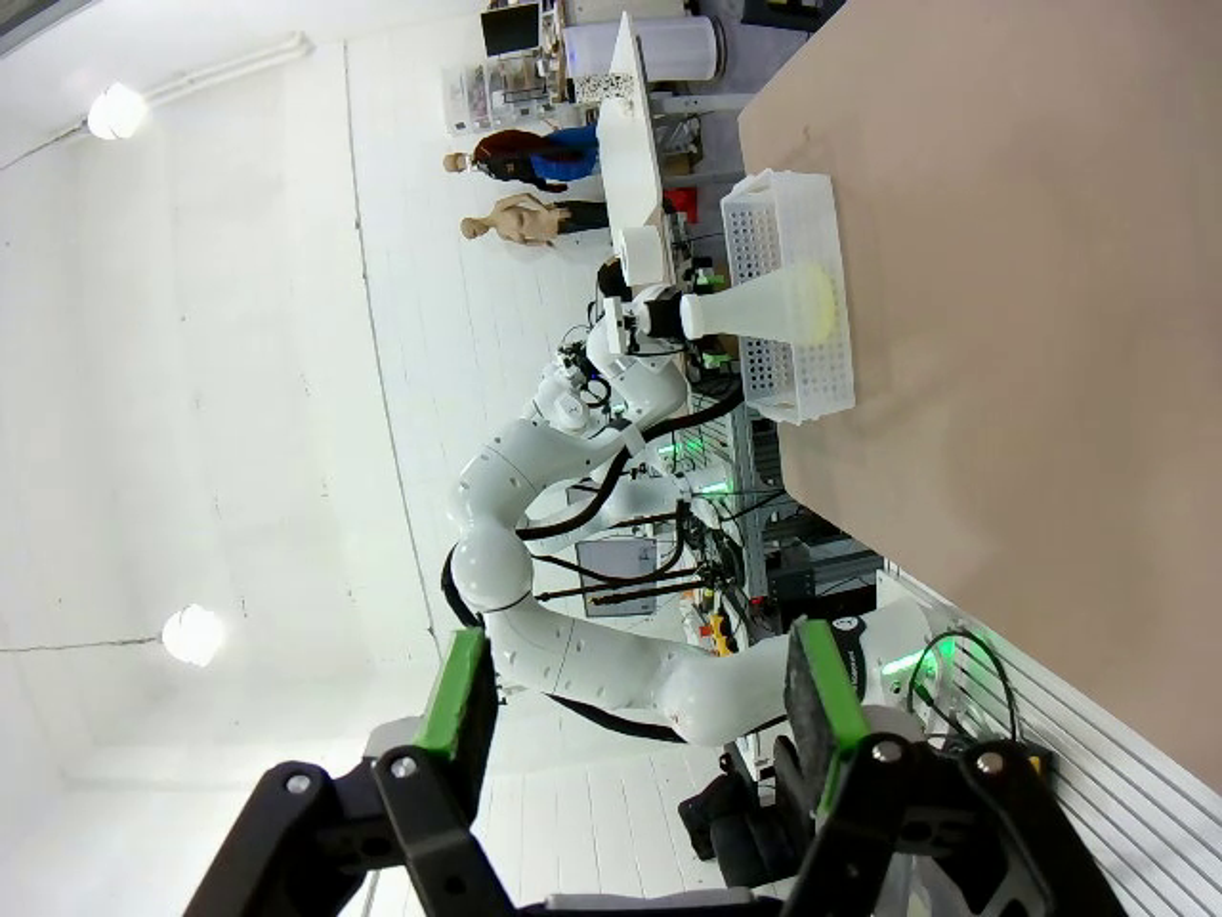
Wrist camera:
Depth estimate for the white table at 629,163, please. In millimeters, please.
1898 mm
